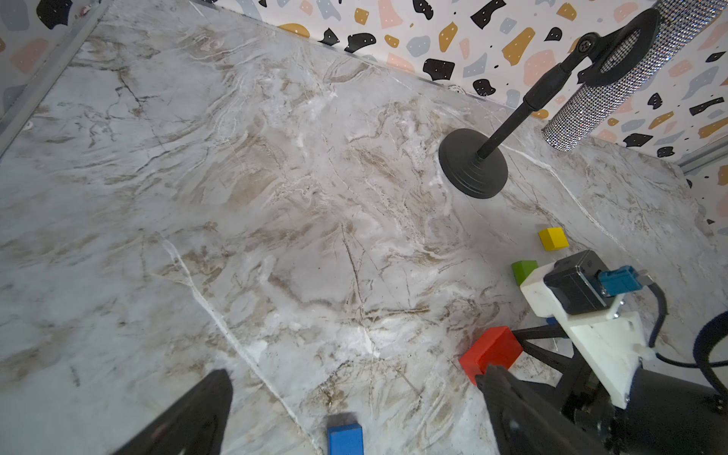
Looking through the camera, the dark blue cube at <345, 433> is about 224 millimetres away.
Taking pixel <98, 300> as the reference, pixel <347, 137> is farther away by 137 millimetres.
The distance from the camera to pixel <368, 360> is 264 millimetres.
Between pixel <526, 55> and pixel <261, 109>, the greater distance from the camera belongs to pixel <526, 55>.
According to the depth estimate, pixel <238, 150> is 307 millimetres from the camera.
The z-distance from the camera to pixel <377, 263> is 304 millimetres.
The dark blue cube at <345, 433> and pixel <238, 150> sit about 302 millimetres from each other.
